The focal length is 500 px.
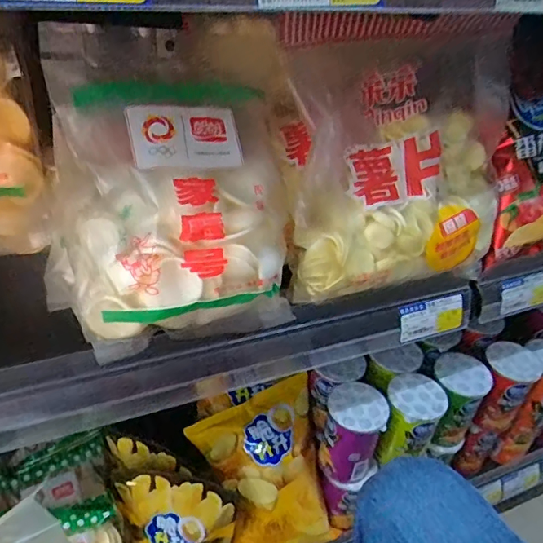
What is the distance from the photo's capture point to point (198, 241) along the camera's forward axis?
367 millimetres

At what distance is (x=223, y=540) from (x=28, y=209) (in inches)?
16.66

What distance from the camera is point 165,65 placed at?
38.1cm

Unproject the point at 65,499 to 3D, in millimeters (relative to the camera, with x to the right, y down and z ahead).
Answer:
(-235, 260, 575)

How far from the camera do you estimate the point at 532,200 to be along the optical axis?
487mm

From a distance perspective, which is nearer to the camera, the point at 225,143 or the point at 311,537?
the point at 225,143

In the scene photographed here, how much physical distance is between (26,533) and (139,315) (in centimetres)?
16.0

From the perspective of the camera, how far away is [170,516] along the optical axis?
22.27 inches

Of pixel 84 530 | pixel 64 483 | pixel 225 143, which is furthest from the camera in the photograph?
pixel 64 483

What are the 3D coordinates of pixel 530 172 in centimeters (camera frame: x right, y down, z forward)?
(24.4, -9.3, 47.4)

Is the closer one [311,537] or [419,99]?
[419,99]

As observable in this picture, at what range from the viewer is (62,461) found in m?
0.58

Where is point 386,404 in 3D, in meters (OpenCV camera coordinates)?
(0.133, 0.154, 0.582)

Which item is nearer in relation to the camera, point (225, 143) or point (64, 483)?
point (225, 143)

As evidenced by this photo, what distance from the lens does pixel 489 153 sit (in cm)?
46.9

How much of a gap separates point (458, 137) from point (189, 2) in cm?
28.7

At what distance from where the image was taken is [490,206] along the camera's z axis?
47.1 cm

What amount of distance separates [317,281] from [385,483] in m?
0.19

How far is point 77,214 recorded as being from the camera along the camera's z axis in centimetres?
39.0

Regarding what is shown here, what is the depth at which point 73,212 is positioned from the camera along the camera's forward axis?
15.47 inches

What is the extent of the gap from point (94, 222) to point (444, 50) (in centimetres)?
31.6

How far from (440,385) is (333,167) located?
13.39 inches

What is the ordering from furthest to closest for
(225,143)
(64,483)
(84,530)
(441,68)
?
(64,483) → (84,530) → (441,68) → (225,143)
